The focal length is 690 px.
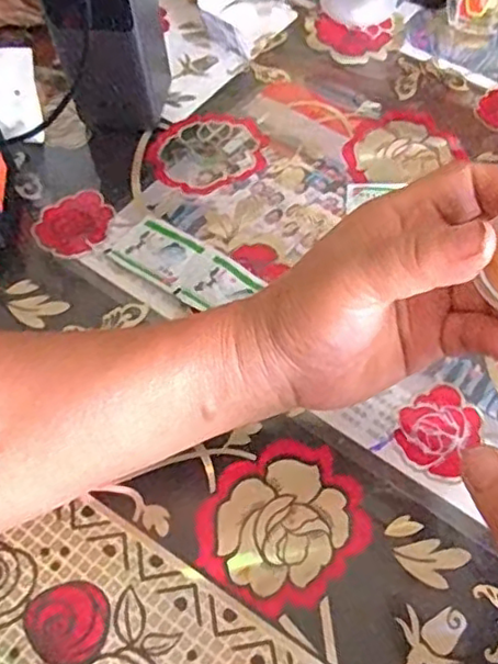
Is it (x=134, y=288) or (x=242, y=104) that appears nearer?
(x=134, y=288)

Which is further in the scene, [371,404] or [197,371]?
[371,404]

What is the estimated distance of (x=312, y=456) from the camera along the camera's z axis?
333mm

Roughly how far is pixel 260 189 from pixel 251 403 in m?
0.192

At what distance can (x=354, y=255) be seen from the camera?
239 millimetres

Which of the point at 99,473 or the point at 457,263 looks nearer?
the point at 457,263

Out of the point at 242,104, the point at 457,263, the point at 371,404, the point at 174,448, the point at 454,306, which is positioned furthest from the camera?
the point at 242,104

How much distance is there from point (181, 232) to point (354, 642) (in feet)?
0.799

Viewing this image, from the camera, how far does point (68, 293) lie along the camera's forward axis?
0.395 m

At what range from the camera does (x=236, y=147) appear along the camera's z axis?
45.3 centimetres

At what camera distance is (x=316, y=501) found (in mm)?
320

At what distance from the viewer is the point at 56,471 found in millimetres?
279

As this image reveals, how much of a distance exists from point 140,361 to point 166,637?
0.387ft

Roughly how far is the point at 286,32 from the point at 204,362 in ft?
1.106

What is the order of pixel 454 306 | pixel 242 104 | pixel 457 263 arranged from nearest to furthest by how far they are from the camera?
pixel 457 263 → pixel 454 306 → pixel 242 104

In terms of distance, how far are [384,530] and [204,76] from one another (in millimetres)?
342

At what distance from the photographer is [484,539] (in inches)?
11.83

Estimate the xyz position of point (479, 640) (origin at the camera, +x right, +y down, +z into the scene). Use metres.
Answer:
(0.098, 0.130, 0.281)

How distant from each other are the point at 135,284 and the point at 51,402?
133 mm

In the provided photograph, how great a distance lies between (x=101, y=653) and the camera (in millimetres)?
287

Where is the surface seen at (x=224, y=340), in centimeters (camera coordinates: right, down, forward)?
(-0.9, 0.4, 27.2)

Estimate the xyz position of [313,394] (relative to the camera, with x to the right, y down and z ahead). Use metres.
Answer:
(0.027, 0.026, 0.279)

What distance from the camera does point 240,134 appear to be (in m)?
0.458
